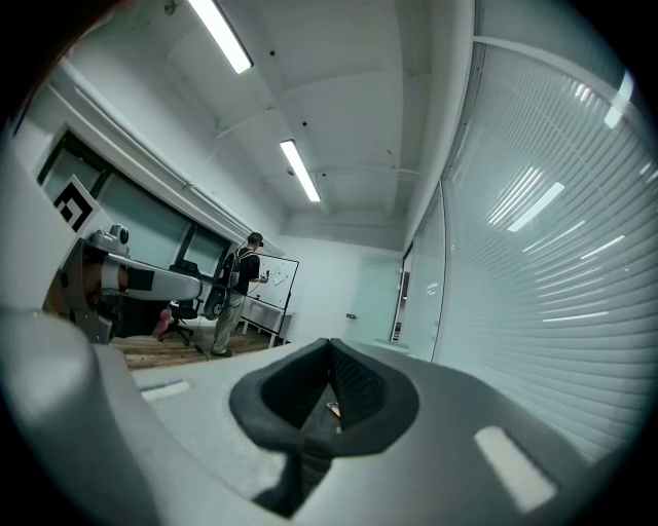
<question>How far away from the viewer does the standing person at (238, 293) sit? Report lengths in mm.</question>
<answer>1911mm</answer>
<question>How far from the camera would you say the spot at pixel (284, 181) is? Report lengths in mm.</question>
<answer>3252mm</answer>
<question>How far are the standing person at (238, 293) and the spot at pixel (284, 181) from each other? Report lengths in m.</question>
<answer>2.665m</answer>
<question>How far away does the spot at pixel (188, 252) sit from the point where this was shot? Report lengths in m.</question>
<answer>2.382m</answer>
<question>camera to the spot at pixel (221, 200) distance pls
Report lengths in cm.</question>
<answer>245.2cm</answer>
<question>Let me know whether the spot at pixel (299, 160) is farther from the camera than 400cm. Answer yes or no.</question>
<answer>no</answer>
